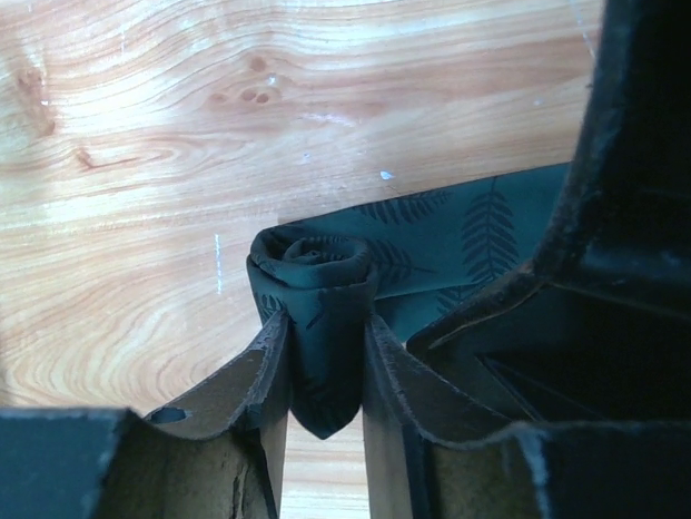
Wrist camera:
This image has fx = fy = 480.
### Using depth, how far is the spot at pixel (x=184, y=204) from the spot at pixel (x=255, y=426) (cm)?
roughly 12.9 centimeters

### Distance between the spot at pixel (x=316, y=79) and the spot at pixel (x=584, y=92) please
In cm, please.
roughly 8.6 centimeters

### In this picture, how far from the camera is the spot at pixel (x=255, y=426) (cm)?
roughly 7.0 centimeters

